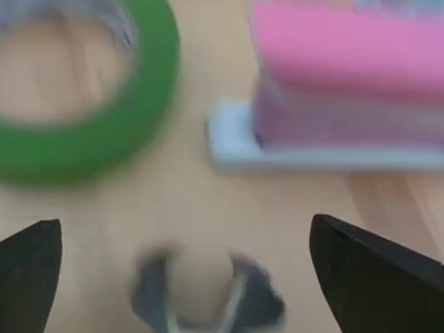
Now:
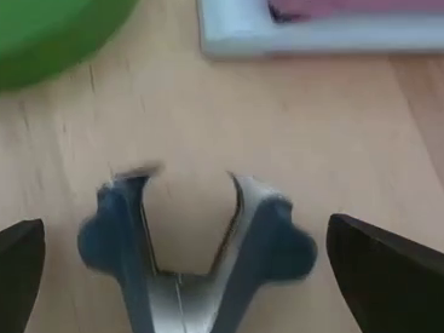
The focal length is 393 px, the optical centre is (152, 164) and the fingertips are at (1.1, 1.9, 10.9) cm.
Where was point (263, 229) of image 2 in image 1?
[251, 292]
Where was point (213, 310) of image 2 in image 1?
out of view
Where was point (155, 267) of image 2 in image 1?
[176, 315]
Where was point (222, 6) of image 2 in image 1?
[224, 135]
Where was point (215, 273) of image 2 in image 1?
[218, 321]
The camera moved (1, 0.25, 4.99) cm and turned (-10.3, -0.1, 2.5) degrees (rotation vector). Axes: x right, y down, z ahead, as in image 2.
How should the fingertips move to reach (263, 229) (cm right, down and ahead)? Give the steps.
Match in image 1: (251, 292)
Lens distortion: small, but the point shifts too little to triangulate reliably
Estimated depth ≈ 9.1 cm
Right of the camera = (x - centre x) × depth / focal length = (263 - 152) × 9.1 / 393 = 2.6 cm
Down from the camera = (y - centre y) × depth / focal length = (229 - 164) × 9.1 / 393 = 1.5 cm
From the fingertips = (right, down, depth) - fingertips = (2.6, 1.5, 9.1) - (1.1, 1.9, 10.9) = (1.5, -0.4, -1.8) cm
Between the fingers? yes
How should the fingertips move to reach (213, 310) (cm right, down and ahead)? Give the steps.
Match in image 1: out of view, so can't triangulate
Estimated depth ≈ 9.7 cm
Right of the camera = (x - centre x) × depth / focal length = (213 - 152) × 9.7 / 393 = 1.5 cm
Down from the camera = (y - centre y) × depth / focal length = (310 - 164) × 9.7 / 393 = 3.6 cm
From the fingertips = (right, down, depth) - fingertips = (1.5, 3.6, 9.7) - (1.1, 1.9, 10.9) = (0.4, 1.7, -1.2) cm
Between the fingers? maybe
